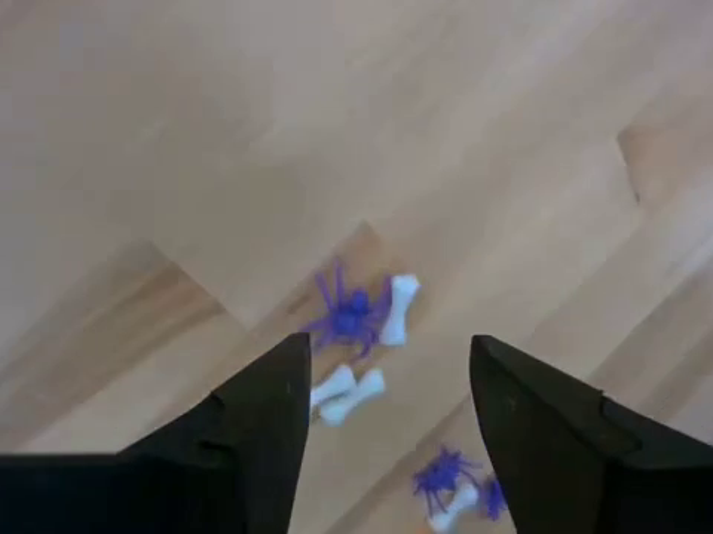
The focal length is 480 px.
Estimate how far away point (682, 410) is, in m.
0.258
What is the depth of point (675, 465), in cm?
5.1
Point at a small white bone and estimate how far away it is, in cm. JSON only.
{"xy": [468, 491], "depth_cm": 21.0}
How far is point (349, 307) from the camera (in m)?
0.156
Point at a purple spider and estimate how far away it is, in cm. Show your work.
Pixel: (435, 479)
Edge pixels: (421, 493), (469, 461)
Size in pixels = sqrt((469 - 421)^2 + (493 - 461)^2) = 58 px
Physical size ≈ 2.4 cm
Depth = focal length * physical size / size in pixels = 480 * 2.4 / 58 = 19.9 cm
